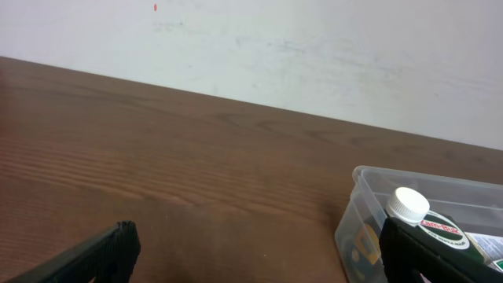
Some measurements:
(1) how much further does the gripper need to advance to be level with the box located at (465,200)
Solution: around 18 centimetres
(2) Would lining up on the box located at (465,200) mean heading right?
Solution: yes
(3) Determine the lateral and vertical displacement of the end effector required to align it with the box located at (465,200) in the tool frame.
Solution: right by 26 centimetres / down by 13 centimetres
